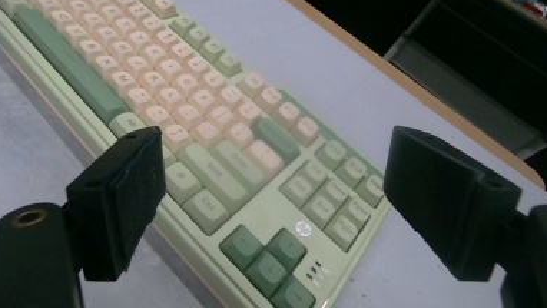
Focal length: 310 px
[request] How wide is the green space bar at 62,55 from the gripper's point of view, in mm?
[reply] 17 mm.
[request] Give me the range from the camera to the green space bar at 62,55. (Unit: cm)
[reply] 20.9 cm.
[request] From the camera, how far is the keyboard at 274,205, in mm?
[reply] 197 mm.
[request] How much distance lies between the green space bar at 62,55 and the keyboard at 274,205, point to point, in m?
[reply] 0.174 m.
